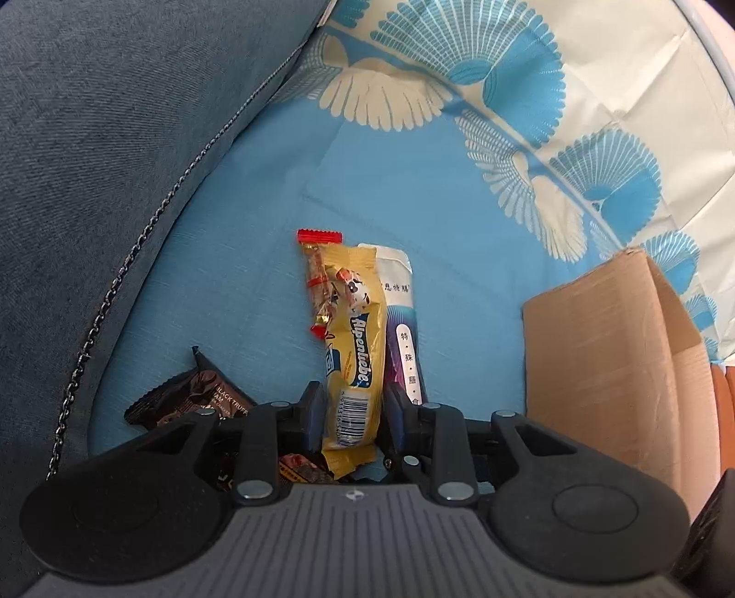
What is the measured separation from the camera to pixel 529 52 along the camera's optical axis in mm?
288

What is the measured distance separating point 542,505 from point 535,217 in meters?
0.402

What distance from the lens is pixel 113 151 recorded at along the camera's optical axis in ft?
0.259

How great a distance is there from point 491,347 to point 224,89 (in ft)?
0.840

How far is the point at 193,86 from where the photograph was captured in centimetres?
11.1

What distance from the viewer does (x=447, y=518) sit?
52mm

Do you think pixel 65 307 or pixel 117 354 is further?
pixel 117 354

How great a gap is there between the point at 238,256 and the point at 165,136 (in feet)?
0.306

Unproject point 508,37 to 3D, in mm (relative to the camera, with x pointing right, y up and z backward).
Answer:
(179, 317, -277)

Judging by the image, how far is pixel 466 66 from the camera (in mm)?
304

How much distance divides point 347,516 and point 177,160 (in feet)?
0.531

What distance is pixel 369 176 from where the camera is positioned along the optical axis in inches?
10.45

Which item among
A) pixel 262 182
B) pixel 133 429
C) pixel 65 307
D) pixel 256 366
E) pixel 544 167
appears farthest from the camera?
pixel 544 167

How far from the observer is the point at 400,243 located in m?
0.252

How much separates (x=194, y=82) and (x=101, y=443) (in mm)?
171

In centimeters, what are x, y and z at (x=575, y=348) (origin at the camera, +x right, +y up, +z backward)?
(17.0, -3.1, -22.4)

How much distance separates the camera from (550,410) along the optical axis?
0.741ft

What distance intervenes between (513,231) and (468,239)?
8.2 centimetres

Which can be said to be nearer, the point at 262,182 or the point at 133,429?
the point at 133,429

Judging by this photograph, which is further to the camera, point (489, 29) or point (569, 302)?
point (489, 29)

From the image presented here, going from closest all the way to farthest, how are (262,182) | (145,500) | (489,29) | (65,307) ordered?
(145,500), (65,307), (262,182), (489,29)

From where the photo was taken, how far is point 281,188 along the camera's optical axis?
0.227 meters

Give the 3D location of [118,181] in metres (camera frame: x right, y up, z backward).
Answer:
(-0.081, 0.043, -0.090)
